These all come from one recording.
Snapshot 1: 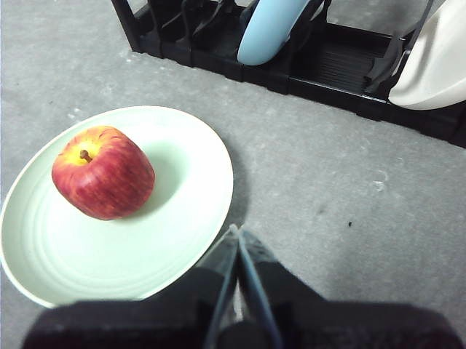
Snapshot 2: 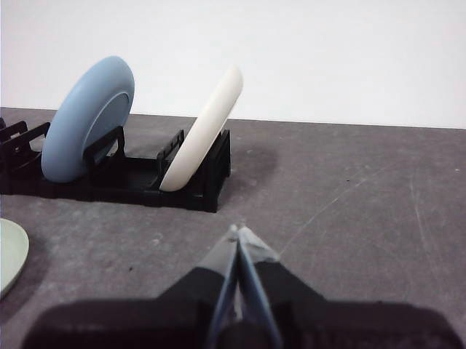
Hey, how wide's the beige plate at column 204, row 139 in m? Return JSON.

{"estimate_m": 0.032}

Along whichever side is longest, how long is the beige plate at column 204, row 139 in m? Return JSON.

{"estimate_m": 0.173}

